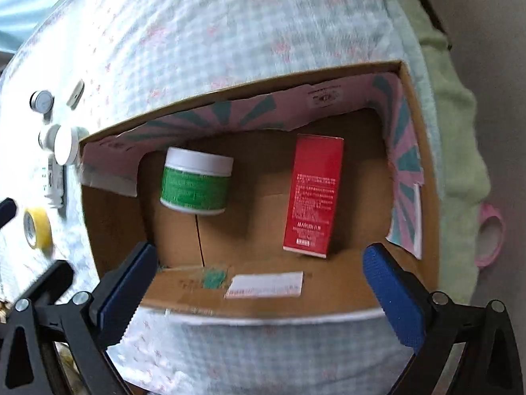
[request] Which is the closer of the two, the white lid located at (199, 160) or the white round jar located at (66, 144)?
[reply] The white lid is nearer.
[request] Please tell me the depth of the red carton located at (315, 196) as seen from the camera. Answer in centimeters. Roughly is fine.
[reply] Approximately 20 cm.
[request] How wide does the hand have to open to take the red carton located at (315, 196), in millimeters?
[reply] It's about 41 mm across.
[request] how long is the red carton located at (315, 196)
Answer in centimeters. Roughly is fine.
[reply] Approximately 10 cm.
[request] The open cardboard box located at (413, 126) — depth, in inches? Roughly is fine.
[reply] Around 5 in.
